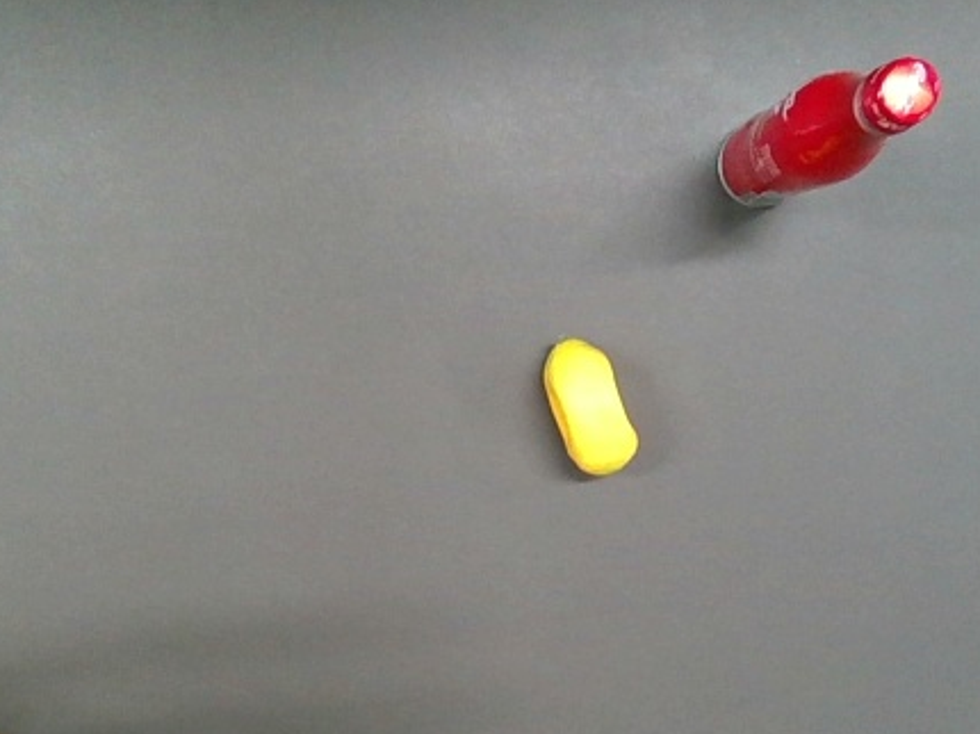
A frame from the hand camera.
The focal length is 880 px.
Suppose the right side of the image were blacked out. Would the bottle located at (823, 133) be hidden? Yes
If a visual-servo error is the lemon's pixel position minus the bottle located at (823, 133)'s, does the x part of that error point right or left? Left
